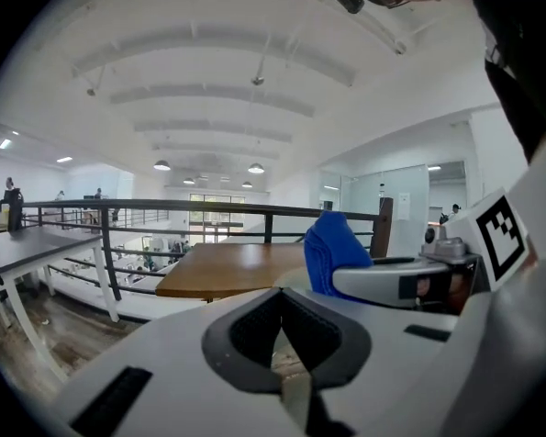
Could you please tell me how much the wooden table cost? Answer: Sorry, the photo can't show its price.
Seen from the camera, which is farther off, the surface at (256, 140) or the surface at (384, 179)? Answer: the surface at (256, 140)
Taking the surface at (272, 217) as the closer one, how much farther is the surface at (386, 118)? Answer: 0.30 m
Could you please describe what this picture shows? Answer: A wide-angle view from a gripper shows a bright white upper-level space with a dark railing, a brown wooden table, a folded blue item, and hanging lamps under a curved ceiling.
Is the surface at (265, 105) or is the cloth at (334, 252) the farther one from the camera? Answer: the surface at (265, 105)
